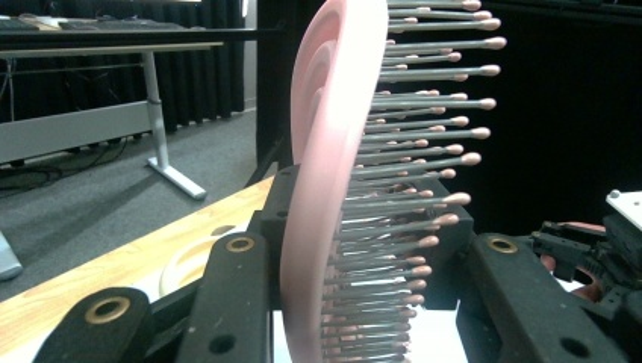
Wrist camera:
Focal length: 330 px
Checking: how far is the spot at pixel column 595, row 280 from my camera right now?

I'd say 0.30 m.

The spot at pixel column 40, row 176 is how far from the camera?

Close to 1.65 m.

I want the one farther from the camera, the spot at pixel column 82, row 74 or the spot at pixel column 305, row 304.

The spot at pixel column 82, row 74.

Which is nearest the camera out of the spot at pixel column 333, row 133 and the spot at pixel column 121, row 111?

Going with the spot at pixel column 333, row 133.

